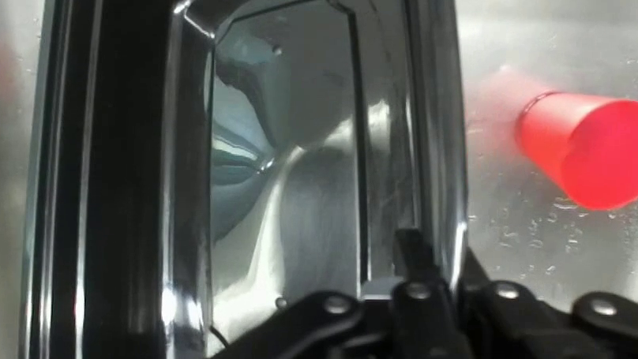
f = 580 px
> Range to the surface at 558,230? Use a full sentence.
The surface at 558,230 appears at a camera distance of 478 millimeters.
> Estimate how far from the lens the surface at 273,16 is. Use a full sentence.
The surface at 273,16 has a depth from the camera of 240 millimeters.
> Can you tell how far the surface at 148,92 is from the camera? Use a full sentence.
The camera sees the surface at 148,92 at a depth of 238 millimeters.
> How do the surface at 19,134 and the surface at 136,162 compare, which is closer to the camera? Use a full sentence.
Of the surface at 19,134 and the surface at 136,162, the shallower in depth is the surface at 136,162.
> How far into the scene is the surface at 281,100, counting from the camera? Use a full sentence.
The scene depth at the surface at 281,100 is 237 millimeters.
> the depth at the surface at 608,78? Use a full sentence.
The estimated depth of the surface at 608,78 from the camera is 438 millimeters.
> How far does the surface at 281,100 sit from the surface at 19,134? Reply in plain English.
Straight-line distance, the surface at 19,134 to the surface at 281,100: 248 millimeters.
